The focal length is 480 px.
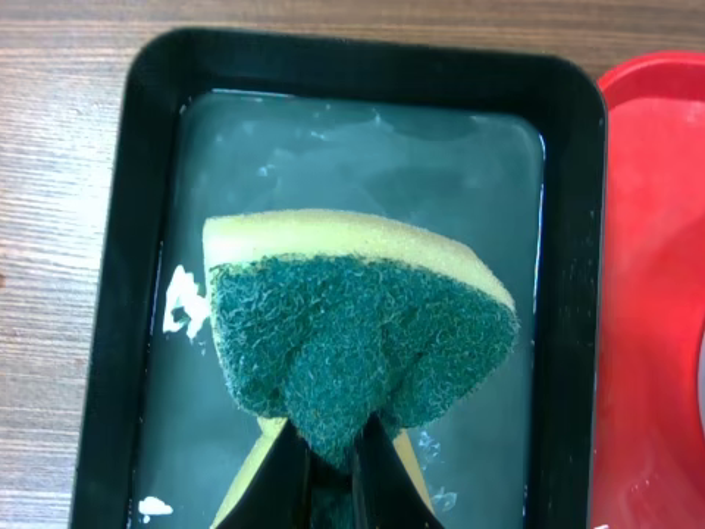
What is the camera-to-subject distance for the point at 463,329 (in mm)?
77

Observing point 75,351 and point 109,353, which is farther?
point 75,351

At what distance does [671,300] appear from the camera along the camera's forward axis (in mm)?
217

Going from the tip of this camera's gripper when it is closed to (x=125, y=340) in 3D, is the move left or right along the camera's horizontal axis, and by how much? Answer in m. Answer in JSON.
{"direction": "left", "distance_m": 0.088}

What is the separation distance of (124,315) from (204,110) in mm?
100

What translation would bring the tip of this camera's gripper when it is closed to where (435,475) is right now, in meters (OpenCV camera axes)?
(0.040, 0.058, 0.113)

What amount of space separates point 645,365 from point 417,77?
16.1cm

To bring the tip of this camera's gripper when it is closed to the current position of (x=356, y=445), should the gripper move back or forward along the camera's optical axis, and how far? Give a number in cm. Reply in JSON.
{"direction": "back", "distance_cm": 1.8}

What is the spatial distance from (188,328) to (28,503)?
0.349 feet

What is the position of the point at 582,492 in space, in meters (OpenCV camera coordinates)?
(0.083, 0.083, 0.174)

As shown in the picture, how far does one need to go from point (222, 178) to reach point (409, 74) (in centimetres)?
9.5

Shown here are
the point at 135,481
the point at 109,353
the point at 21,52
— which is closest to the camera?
the point at 109,353

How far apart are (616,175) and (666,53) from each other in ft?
0.18

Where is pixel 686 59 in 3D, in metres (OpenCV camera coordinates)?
(0.147, -0.090, 0.213)

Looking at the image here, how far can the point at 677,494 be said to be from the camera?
210 mm

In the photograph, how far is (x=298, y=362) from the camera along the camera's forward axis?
0.07 meters

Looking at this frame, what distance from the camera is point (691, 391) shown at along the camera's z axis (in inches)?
8.42

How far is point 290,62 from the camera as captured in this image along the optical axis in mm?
198

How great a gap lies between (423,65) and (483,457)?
0.17 metres

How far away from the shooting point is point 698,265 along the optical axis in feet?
0.72

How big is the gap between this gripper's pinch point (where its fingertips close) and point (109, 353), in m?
0.12

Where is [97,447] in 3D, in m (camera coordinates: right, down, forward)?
(-0.097, 0.070, 0.177)

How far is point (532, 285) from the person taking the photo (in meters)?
0.22

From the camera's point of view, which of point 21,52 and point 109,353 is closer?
point 109,353

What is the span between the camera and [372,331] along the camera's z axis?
0.241ft

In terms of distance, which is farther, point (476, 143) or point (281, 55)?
point (476, 143)

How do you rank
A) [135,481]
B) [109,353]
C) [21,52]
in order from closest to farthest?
[109,353] → [135,481] → [21,52]
